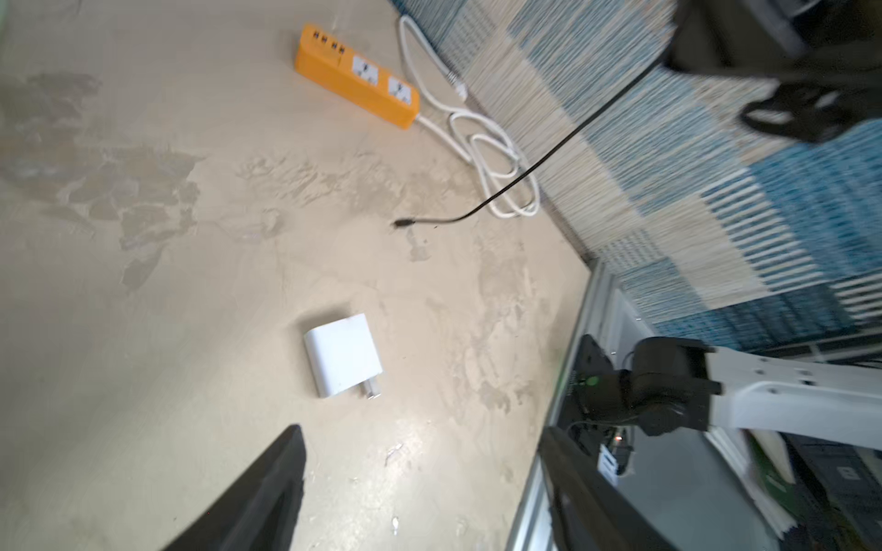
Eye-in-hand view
1. Edge to edge, how wide is the orange power strip? Use millimetres.
About 59mm, judging by the image.
2. Hey, how wide's the white charger block? Use millimetres.
55mm, roughly.
3. How far from the orange power strip at (358, 79) is the white charger block at (343, 355)? Use millimetres.
Best guess: 317mm.
4. Who's farther from the camera here, the orange power strip or the white charger block?
Looks like the orange power strip.
